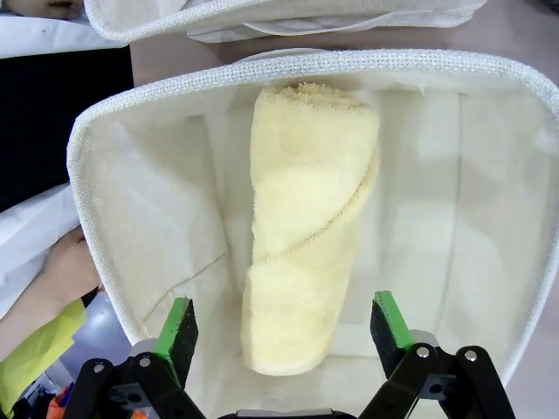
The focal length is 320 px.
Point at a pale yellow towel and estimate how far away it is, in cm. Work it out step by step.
Pixel: (306, 227)
Endpoints: (252, 225), (359, 235)
Apparent span = sqrt((359 - 252)^2 + (235 - 225)^2) = 107 px
Real span: about 6.7 cm
Depth = focal length * real span / apparent span = 320 * 6.7 / 107 = 20.0 cm
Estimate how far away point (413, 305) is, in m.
0.262
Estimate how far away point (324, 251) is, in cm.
18.9
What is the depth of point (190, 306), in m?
0.132
